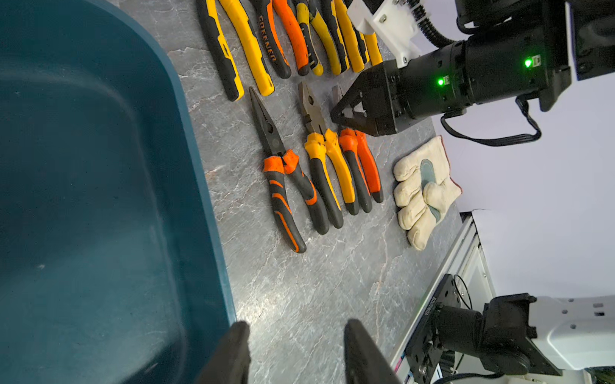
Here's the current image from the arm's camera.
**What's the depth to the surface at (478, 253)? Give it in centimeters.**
64.1 cm.

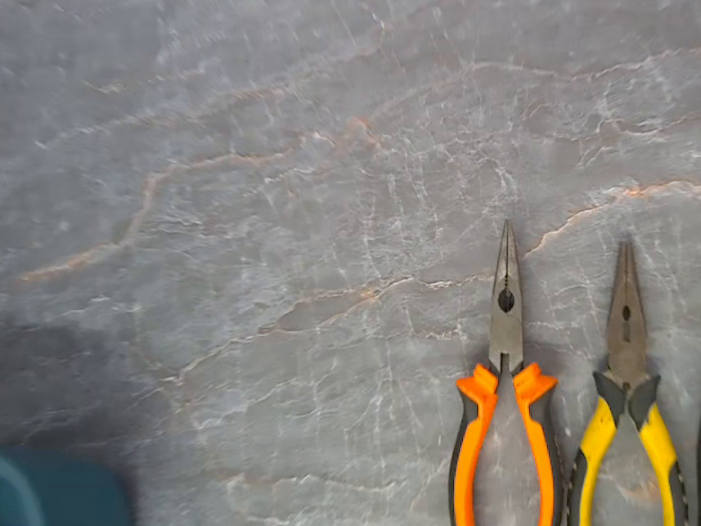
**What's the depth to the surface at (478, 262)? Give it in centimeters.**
31.0 cm.

